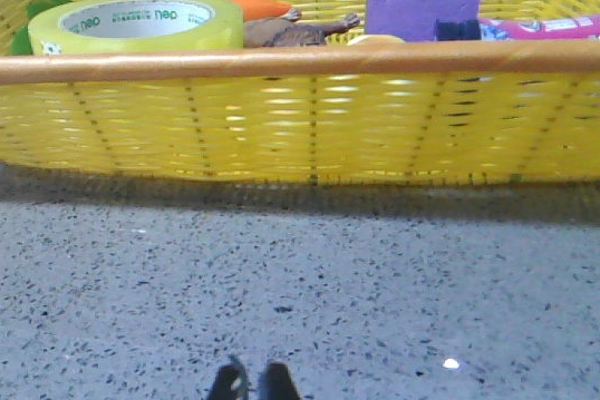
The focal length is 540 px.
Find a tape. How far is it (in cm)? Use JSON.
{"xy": [134, 25], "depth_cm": 32.7}
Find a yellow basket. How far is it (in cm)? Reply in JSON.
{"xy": [255, 120], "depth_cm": 21.1}
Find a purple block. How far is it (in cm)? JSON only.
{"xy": [423, 18], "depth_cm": 30.8}
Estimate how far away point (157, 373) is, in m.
0.17
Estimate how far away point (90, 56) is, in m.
0.19
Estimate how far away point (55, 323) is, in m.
0.19
